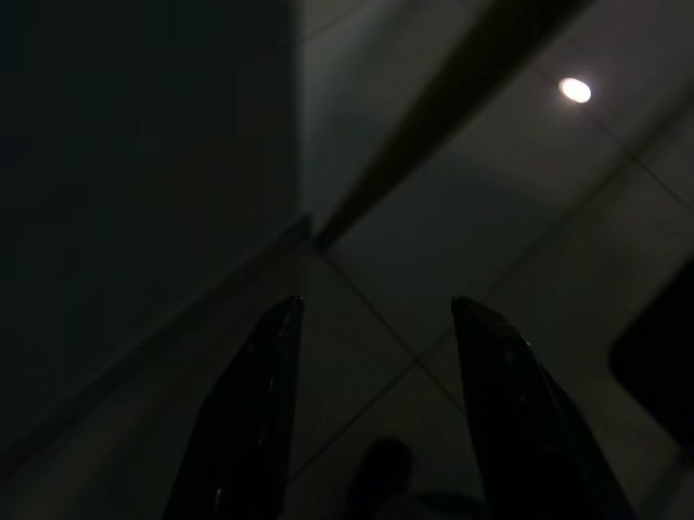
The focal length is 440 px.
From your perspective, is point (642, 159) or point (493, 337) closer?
point (493, 337)

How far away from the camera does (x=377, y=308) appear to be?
731 millimetres

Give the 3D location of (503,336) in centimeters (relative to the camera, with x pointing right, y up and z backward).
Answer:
(3.1, -1.5, -8.7)

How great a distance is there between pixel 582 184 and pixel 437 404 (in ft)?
1.695

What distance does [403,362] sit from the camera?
711 mm

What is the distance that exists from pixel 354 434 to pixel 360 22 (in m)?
0.780

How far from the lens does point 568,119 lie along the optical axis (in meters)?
0.875

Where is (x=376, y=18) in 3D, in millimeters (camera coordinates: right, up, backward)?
(60, 495, -879)

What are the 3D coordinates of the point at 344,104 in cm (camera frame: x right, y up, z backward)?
(-0.6, 29.6, -81.7)

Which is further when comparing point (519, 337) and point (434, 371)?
point (434, 371)

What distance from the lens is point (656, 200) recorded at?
0.850 meters

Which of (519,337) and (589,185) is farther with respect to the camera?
(589,185)

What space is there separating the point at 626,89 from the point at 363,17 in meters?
0.563

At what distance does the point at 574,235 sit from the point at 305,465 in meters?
0.631

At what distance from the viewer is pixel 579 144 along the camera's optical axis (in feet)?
2.835

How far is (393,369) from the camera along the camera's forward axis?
706 mm

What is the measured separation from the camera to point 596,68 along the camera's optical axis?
2.953 feet

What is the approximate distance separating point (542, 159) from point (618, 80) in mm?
257

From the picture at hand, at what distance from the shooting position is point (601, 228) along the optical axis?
2.717ft

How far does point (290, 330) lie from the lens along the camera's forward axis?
3.77 inches

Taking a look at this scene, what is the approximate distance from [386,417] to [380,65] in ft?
2.148
